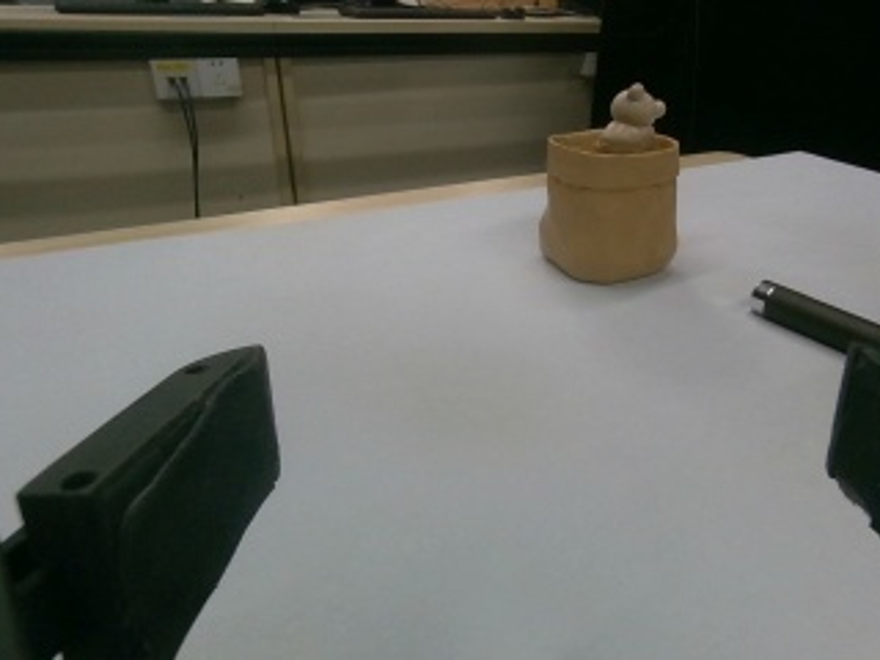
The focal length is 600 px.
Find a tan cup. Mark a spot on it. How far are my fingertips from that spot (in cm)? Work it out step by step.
Where the fingertips would meet: pixel (547, 364), depth: about 11.2 cm
Tan cup: pixel (606, 224), depth: about 33.3 cm
Ahead = object depth - fingertip depth = 33.3 - 11.2 = 22.1 cm
Right of the fingertips: about 5.4 cm
Down from the fingertips: about -6.5 cm
Straight-line distance = sqrt(ahead^2 + right^2 + down^2) = sqrt(22.1^2 + 5.4^2 + (-6.5)^2) = 23.7 cm
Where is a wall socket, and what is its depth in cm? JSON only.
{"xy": [210, 75], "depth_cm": 128.3}
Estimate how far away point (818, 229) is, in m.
0.45
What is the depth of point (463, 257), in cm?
38.4
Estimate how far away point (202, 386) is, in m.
0.08
